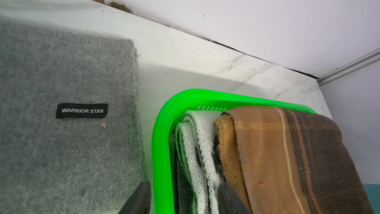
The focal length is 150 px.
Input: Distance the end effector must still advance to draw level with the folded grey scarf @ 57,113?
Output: Roughly 8.2 cm.
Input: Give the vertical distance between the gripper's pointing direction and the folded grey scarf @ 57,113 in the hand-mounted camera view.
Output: Up: 0.7 cm.
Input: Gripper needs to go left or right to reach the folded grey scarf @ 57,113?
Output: Left.
